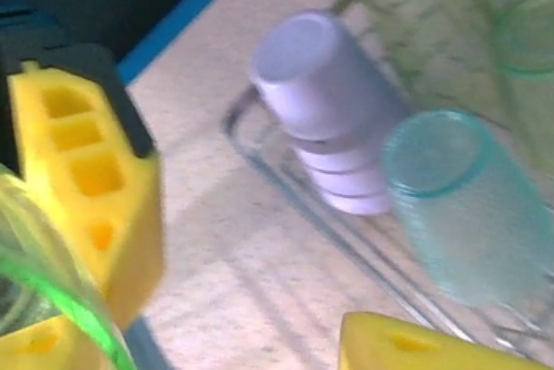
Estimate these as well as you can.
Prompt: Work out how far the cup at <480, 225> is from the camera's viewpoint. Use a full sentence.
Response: From the viewpoint of this photo, the cup at <480, 225> is 29.9 cm away.

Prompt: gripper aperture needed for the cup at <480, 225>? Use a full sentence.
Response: Width-wise, the cup at <480, 225> comes in at 6.7 cm.

